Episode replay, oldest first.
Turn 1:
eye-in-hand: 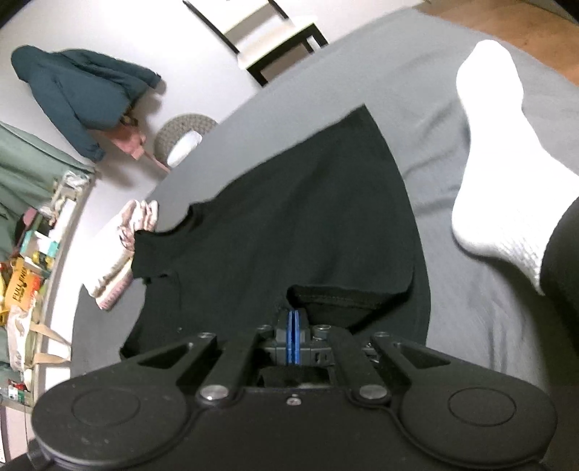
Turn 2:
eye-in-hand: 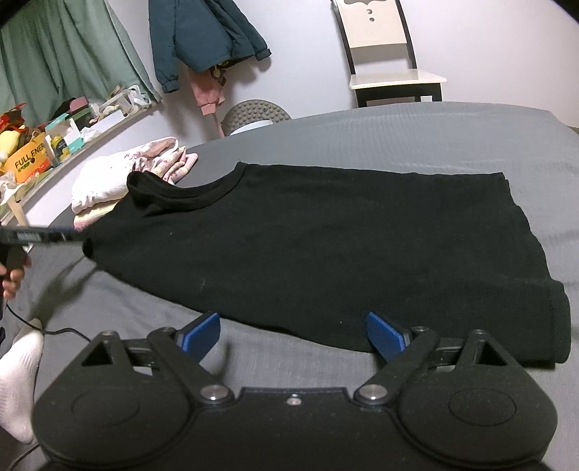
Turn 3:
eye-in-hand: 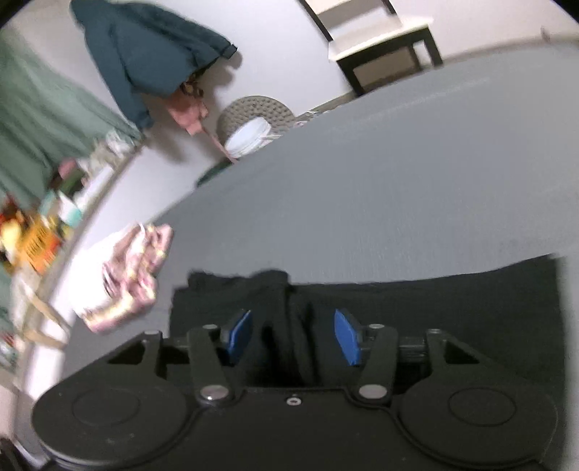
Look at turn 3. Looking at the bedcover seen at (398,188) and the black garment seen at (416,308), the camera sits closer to the black garment.
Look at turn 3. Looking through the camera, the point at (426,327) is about twelve centimetres away.
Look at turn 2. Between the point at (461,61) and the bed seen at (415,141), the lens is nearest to the bed seen at (415,141).
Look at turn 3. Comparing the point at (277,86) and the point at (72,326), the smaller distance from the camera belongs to the point at (72,326).
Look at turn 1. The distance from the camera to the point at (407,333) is twenty centimetres.
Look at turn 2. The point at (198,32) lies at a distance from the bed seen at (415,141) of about one hundred twenty centimetres.
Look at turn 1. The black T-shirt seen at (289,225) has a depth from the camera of thirty-one centimetres.
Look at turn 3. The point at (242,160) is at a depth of forty-two centimetres.
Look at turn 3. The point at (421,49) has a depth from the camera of ninety-five centimetres.
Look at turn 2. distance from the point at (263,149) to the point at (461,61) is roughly one hundred forty-six centimetres
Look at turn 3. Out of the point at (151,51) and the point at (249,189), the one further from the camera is the point at (151,51).
